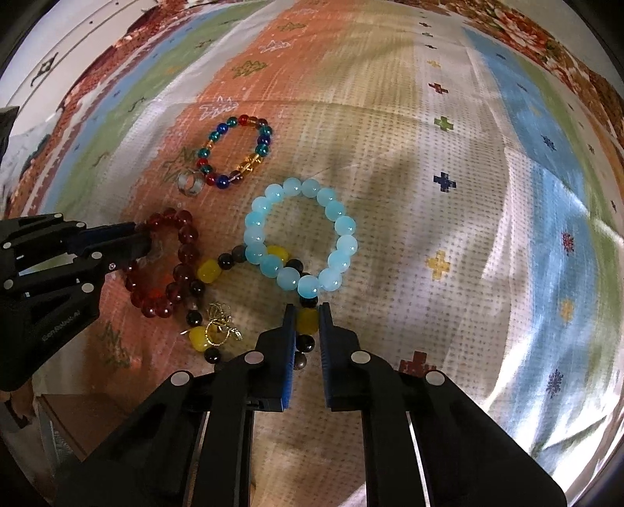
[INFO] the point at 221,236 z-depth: 14 centimetres
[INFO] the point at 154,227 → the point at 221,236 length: 6 centimetres
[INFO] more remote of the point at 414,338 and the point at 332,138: the point at 332,138
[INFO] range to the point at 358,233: 13 centimetres
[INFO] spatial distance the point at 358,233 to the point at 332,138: 7 centimetres
